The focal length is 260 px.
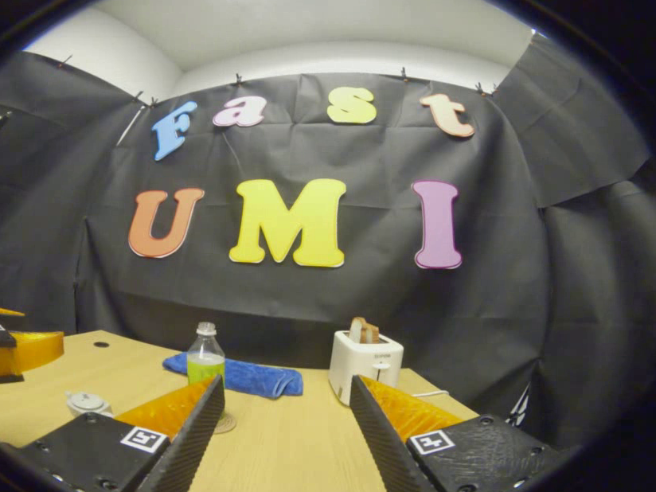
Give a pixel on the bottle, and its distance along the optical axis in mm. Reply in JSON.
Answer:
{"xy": [206, 355], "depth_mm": 317}

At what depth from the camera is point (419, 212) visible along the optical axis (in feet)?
2.45

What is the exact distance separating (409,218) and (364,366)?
1.640 ft

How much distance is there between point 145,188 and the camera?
2.872 feet

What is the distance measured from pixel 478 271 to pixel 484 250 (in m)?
0.08

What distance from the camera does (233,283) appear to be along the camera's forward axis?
0.74 meters

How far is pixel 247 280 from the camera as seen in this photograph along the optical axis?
2.446ft

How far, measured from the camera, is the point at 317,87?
3.216 ft

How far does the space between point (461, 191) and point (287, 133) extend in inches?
26.53

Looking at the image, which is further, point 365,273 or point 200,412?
point 365,273

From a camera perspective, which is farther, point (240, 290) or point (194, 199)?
point (194, 199)

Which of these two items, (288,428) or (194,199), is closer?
(288,428)

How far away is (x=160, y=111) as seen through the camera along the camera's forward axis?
1.04 metres

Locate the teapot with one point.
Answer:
(88, 403)

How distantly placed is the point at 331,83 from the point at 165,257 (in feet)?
3.75

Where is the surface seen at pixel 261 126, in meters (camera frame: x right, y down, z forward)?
(-0.251, -0.562, 0.916)

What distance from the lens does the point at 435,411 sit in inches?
3.44

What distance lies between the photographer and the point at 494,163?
2.447 ft

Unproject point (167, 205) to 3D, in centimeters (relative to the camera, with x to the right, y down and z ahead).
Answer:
(-61.4, -19.7, 83.9)
